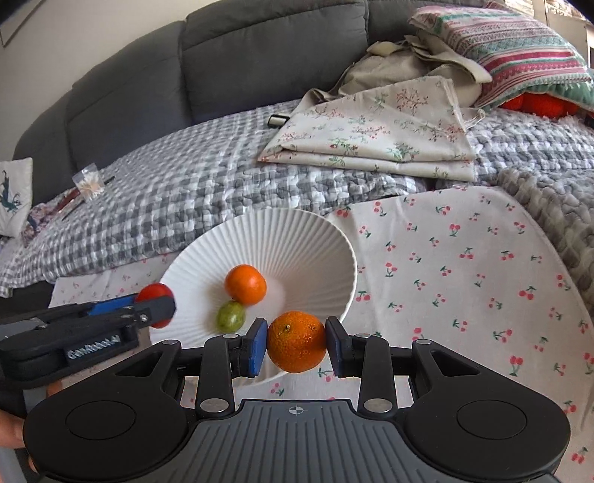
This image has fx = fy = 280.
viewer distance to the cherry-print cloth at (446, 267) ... 25 cm
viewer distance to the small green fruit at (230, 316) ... 25 cm
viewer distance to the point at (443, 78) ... 37 cm
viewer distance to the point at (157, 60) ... 71 cm
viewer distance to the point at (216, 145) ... 53 cm
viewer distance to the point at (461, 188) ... 30 cm
